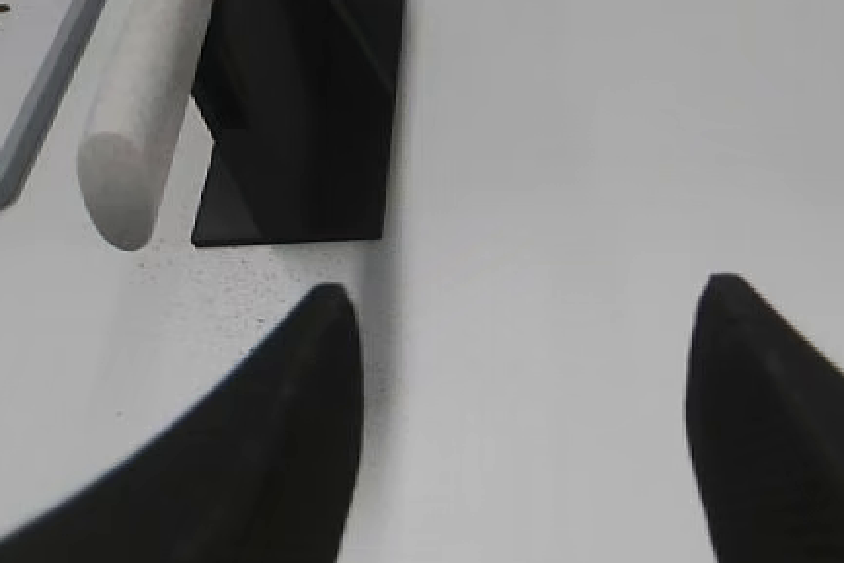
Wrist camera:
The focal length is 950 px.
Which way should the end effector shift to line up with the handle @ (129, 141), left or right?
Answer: left
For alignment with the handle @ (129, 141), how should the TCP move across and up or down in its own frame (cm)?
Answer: left by 9.8 centimeters; down by 2.3 centimeters
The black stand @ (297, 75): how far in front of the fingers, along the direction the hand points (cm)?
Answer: 26.3 centimeters
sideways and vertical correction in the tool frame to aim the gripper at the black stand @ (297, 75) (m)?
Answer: left by 0.087 meters; down by 0.056 meters
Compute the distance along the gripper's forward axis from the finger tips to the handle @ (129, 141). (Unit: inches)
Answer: 4.9 inches
